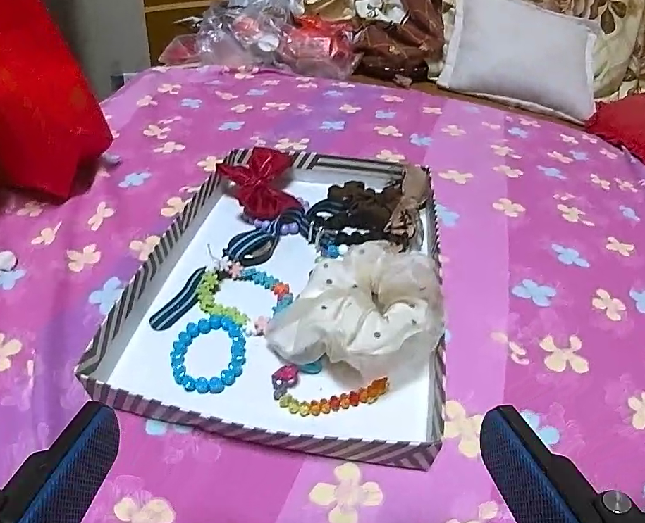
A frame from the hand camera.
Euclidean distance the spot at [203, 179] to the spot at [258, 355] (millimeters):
284
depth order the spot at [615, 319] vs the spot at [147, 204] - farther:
spot at [147, 204]
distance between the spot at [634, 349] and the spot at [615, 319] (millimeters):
38
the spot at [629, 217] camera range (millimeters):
490
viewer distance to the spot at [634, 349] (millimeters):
311
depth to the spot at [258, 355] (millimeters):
299
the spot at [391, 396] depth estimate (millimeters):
275
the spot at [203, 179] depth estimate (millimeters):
507
